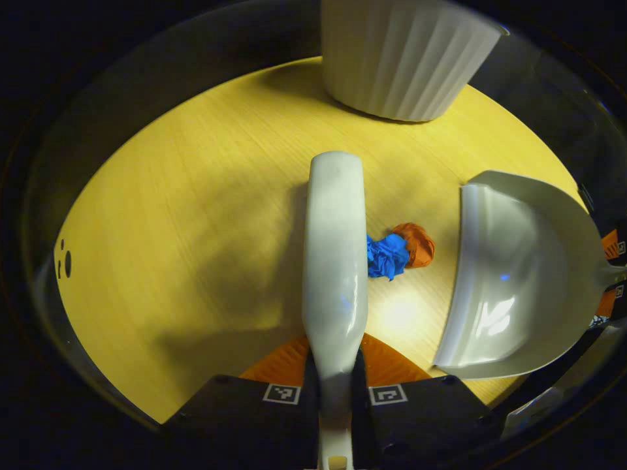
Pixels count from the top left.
The spot at column 183, row 199 or the crumpled blue paper ball @ column 387, row 256: which one is nearer the camera?
Answer:
crumpled blue paper ball @ column 387, row 256
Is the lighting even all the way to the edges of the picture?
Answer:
No, the middle is lit but the edges and corners are very dark.
Need to know if the spot at column 216, row 189 is further from the camera than the crumpled orange paper ball @ column 416, row 243.
Answer:
yes
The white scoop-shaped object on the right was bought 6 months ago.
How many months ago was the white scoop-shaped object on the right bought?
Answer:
6 months ago
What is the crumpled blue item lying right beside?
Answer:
It is right next to a crumpled orange item.
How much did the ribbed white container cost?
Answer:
The photo can't tell us what it cost.
